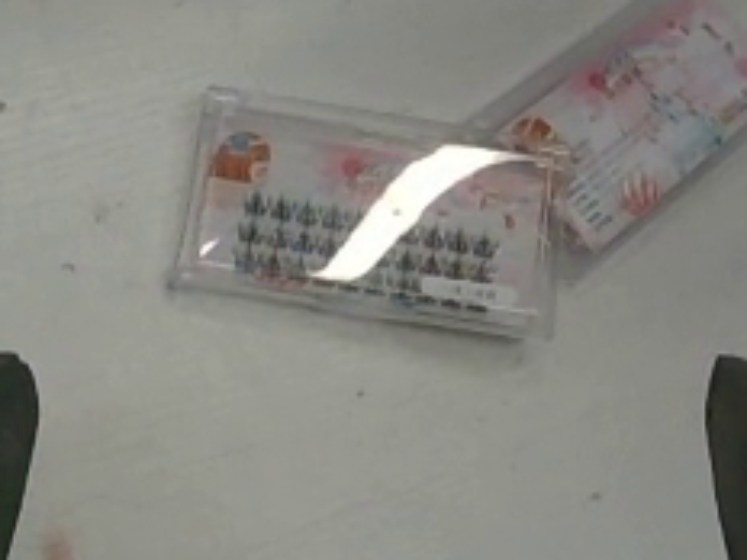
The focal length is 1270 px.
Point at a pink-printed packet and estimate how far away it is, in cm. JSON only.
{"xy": [661, 91], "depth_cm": 43.8}
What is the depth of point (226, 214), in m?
0.391
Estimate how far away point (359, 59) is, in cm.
42.5
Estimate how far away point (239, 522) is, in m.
0.362
